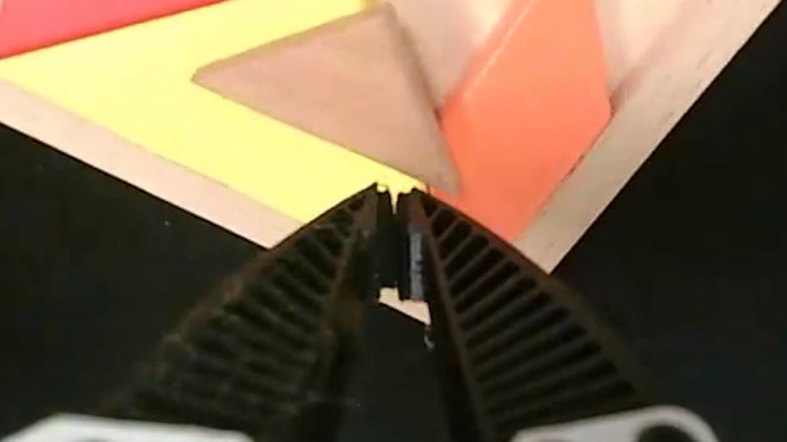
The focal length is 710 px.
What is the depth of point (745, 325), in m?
0.156
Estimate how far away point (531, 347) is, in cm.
9.1
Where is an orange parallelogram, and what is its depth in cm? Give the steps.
Pixel: (529, 102)
Endpoints: (485, 43), (604, 126)
Apparent size = √((604 − 485)² + (126 − 43)²) = 145 px
Real size ≈ 2.6 cm
Depth = focal length × real size / apparent size = 710 × 2.6 / 145 = 12.7 cm
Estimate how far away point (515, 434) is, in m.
0.079
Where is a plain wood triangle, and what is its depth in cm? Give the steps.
Pixel: (331, 78)
Endpoints: (322, 138), (379, 5)
Apparent size = √((379 − 322)² + (138 − 5)²) = 145 px
Real size ≈ 2.6 cm
Depth = focal length × real size / apparent size = 710 × 2.6 / 145 = 12.7 cm
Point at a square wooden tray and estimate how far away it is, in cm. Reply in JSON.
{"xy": [695, 46], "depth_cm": 12.1}
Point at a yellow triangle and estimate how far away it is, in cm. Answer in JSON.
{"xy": [117, 86], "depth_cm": 12.8}
